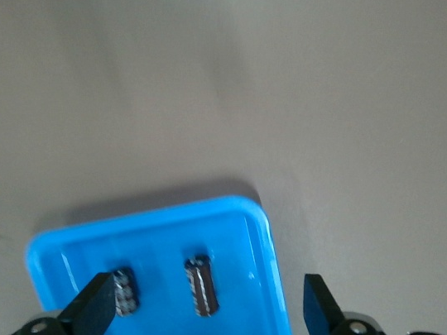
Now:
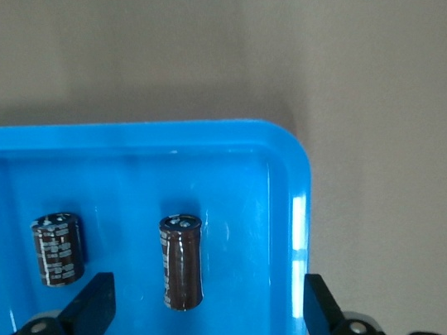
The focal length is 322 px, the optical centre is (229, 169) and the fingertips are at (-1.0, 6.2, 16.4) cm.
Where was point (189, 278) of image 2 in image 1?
[208, 294]
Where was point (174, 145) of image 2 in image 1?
[184, 219]
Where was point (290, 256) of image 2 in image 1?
[266, 260]
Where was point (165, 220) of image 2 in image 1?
[186, 261]
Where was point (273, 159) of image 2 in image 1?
[246, 213]
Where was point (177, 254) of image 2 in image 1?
[198, 281]
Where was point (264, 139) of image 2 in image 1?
[237, 206]
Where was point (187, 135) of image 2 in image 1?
[190, 212]
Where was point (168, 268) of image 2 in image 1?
[194, 291]
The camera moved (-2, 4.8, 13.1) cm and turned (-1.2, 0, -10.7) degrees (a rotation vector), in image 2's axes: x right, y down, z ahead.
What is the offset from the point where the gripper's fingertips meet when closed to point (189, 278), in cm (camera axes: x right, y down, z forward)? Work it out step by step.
Match in image 1: (208, 294)
Lens distortion: small
Without the rotation = (208, 294) rotated by (1.2, 0, 10.7) degrees = (186, 280)
Disparity in x = 186 − 189 = -3 px, too small to triangulate
Depth by eye ≈ 21.3 cm
Right of the camera = (x − centre x) × depth ÷ focal length = (189 − 229) × 21.3 ÷ 322 = -2.6 cm
Down from the camera = (y − centre y) × depth ÷ focal length = (278 − 169) × 21.3 ÷ 322 = 7.2 cm
From the fingertips = (right, down, depth) − fingertips = (-2.6, 7.2, 21.3) − (-1.0, 6.2, 16.4) = (-1.6, 1.0, 4.9) cm
Between the fingers? no
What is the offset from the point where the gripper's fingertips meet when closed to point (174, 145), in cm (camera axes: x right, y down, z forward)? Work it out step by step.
Match in image 1: (184, 219)
Lens distortion: small
Without the rotation = (184, 219) rotated by (1.2, 0, 10.7) degrees = (176, 203)
Disparity in y = 203 − 145 = 58 px
Pixels from centre = 203 − 169 = 34 px
Depth = (focal length × move down − pixels from centre × move ahead) ÷ disparity = (322 × 4.8 − 34 × 13.1) ÷ 58 = (1545.6 − 445.4) ÷ 58 = 1100.2 ÷ 58 = 19.0 cm
Right of the camera = (x − centre x) × depth ÷ focal length = (174 − 229) × 19.0 ÷ 322 = -3.2 cm
Down from the camera = (y − centre y) × depth ÷ focal length = (145 − 169) × 19.0 ÷ 322 = -1.4 cm
From the fingertips = (right, down, depth) − fingertips = (-3.2, -1.4, 19.0) − (-1.0, 6.2, 16.4) = (-2.2, -7.6, 2.6) cm
Between the fingers? no
